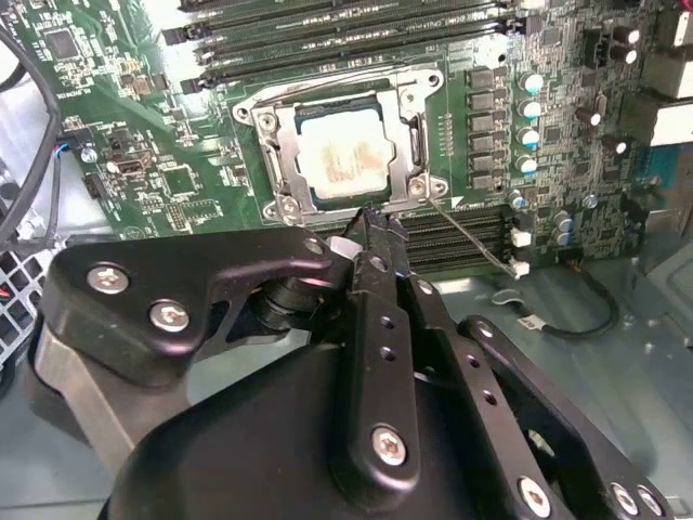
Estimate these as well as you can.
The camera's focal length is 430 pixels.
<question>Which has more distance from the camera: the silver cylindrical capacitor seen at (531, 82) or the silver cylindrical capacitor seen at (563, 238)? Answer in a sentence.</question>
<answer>The silver cylindrical capacitor seen at (563, 238) sits farther back.</answer>
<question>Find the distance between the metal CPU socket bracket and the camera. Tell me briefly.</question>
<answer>Depth: 20.2 centimeters.</answer>
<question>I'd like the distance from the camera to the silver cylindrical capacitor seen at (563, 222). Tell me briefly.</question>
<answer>Maybe 23.4 centimeters.</answer>
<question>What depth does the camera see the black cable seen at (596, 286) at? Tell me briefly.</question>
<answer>Roughly 23.0 centimeters from the viewpoint.</answer>
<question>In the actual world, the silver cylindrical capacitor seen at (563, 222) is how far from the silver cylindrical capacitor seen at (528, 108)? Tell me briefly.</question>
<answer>6.9 centimeters or so.</answer>
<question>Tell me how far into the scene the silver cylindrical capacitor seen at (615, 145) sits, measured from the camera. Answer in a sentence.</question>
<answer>It's roughly 20.8 centimeters from the lens.</answer>
